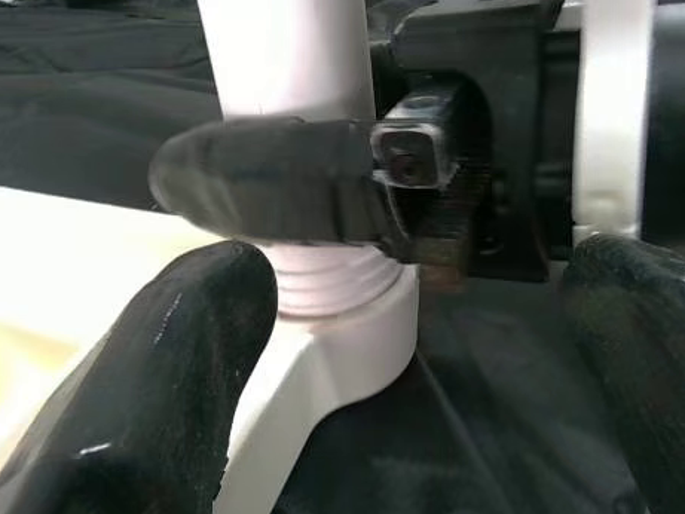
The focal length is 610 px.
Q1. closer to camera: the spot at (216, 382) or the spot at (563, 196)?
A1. spot at (216, 382)

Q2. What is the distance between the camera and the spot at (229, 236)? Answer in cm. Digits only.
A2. 13.5

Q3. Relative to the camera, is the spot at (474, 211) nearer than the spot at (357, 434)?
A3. Yes.

